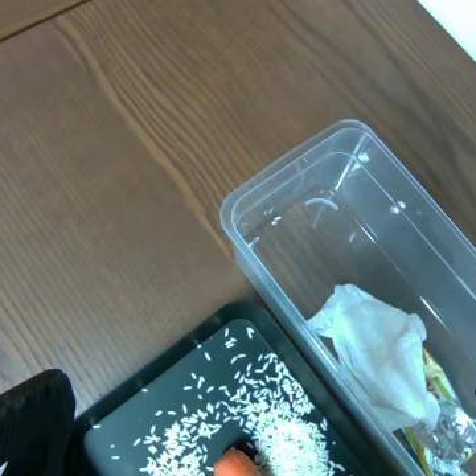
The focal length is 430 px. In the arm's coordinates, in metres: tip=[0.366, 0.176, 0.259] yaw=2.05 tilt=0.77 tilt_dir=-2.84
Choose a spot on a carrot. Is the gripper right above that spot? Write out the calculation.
Carrot: at (234, 458)
Going straight down, the gripper lands at: (219, 374)
Offset right in the picture ≈ 0.011 m
Offset up in the picture ≈ -0.059 m
Picture right, in the arm's axes = (cos(yaw), sin(yaw)) = (cos(2.05), sin(2.05)) = (-0.461, 0.887)
Picture up, in the arm's axes = (-sin(yaw), cos(yaw)) = (-0.887, -0.461)
Move = offset right × picture right + offset up × picture up = 0.011 × (-0.461, 0.887) + (-0.059) × (-0.887, -0.461) = (0.047, 0.037) m
Goal = tip + move = (0.366, 0.176) + (0.047, 0.037) = (0.413, 0.213) m
Length of the move = √(0.047² + 0.037²) = 0.060 m
Lined up (within 0.02 m)? 0.060 ≥ 0.02, so no
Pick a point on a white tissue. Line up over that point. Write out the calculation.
White tissue: at (377, 335)
Going straight down, the gripper lands at: (219, 374)
Offset right in the picture ≈ 0.127 m
Offset up in the picture ≈ 0.032 m
Picture right, in the arm's axes = (cos(yaw), sin(yaw)) = (cos(2.05), sin(2.05)) = (-0.461, 0.887)
Picture up, in the arm's axes = (-sin(yaw), cos(yaw)) = (-0.887, -0.461)
Move = offset right × picture right + offset up × picture up = 0.127 × (-0.461, 0.887) + 0.032 × (-0.887, -0.461) = (-0.087, 0.098) m
Goal = tip + move = (0.366, 0.176) + (-0.087, 0.098) = (0.279, 0.274) m
Length of the move = √((-0.087)² + 0.098²) = 0.131 m
Lined up to begin with (within 0.02 m)? 0.131 ≥ 0.02, so no
